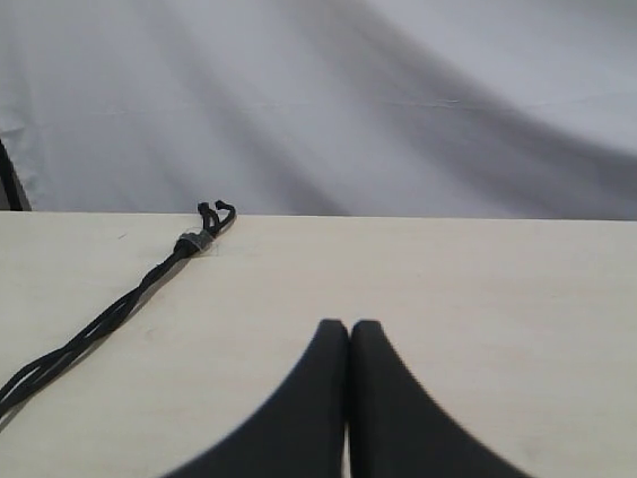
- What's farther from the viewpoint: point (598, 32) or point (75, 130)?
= point (75, 130)
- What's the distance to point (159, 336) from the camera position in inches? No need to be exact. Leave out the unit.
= 20
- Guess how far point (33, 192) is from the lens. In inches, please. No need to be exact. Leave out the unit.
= 49
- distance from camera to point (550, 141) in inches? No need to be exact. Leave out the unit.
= 36
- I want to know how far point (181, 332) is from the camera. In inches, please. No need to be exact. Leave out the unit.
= 20
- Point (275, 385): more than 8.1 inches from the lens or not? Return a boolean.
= True
